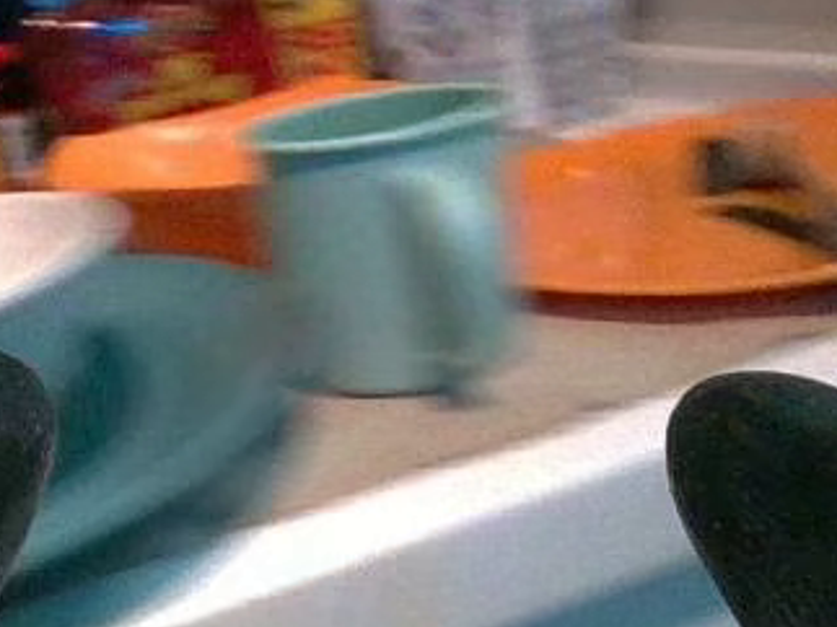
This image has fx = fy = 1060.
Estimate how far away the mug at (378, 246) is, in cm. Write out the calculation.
True size ≈ 7.1 cm
Edge pixels: (267, 254), (510, 238)
Apparent size = sqrt((510 - 267)^2 + (254 - 238)^2) = 244 px
Distance from the camera = focal length * true size / apparent size = 1060 * 7.1 / 244 = 30.8 cm
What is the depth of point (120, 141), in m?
0.505
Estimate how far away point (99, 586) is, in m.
0.238
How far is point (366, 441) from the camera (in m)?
0.287
